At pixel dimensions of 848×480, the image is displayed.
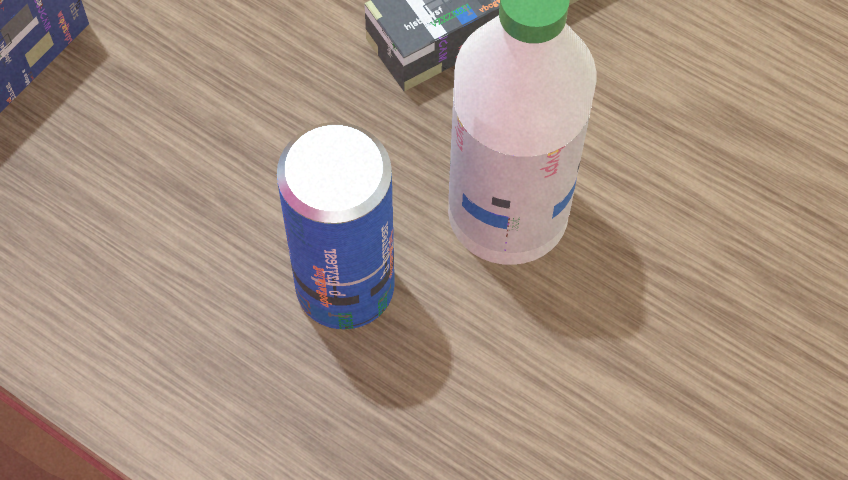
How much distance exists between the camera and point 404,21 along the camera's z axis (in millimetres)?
852

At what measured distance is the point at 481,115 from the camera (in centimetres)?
70.4

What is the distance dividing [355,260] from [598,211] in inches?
6.76

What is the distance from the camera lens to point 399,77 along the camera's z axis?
86.8cm

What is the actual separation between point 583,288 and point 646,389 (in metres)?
0.065

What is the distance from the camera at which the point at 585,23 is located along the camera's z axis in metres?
0.897

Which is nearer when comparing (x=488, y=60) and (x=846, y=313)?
(x=488, y=60)

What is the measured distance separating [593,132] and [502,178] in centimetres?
13.9

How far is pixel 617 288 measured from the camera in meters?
0.822

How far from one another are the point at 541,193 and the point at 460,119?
0.062 meters

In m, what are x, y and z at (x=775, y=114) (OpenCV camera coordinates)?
(0.201, -0.072, 0.871)

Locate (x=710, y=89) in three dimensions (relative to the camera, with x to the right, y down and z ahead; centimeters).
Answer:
(16.5, -8.7, 87.8)

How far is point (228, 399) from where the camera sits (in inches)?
31.22

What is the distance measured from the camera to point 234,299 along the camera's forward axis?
0.818 meters

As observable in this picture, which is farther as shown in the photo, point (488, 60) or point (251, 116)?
point (251, 116)

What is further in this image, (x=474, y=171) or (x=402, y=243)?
(x=402, y=243)

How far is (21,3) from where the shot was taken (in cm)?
82.4
